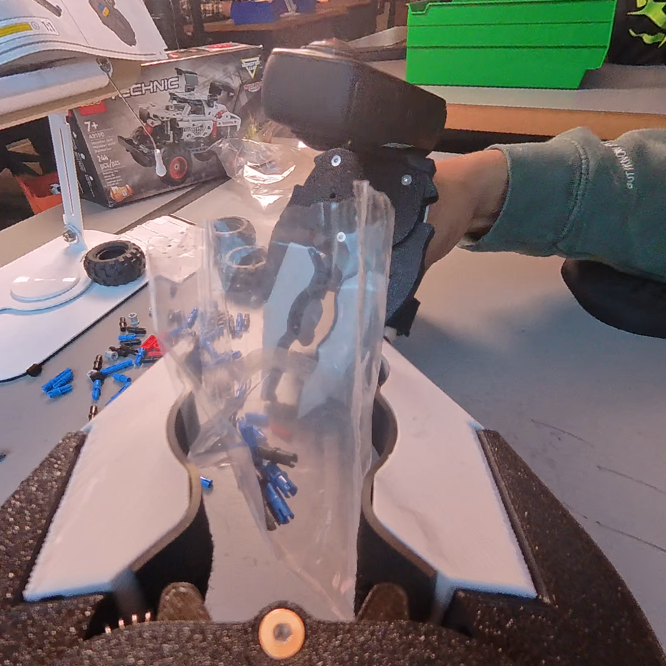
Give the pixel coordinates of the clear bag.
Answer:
(296, 346)

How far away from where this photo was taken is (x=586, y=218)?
302mm

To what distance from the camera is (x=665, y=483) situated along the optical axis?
22.8 cm

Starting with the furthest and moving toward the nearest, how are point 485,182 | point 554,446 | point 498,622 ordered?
point 485,182 > point 554,446 > point 498,622

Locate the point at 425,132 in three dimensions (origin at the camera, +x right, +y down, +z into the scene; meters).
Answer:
(0.044, -0.099, 0.225)

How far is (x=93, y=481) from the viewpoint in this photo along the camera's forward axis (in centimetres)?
7.1

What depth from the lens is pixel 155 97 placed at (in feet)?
1.68

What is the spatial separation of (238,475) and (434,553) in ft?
0.20

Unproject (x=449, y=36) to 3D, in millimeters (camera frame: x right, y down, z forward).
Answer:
(171, -451, 710)

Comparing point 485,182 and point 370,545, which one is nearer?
point 370,545

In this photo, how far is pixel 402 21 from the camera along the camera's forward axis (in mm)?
4300

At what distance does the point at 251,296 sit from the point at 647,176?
31.0cm

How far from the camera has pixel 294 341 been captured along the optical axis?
10.4 cm

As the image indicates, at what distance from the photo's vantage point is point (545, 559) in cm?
6.5

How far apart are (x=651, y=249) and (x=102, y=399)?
0.40 meters

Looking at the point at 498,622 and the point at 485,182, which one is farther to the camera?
the point at 485,182

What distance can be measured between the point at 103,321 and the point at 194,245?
0.29 metres

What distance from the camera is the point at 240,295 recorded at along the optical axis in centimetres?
10.0
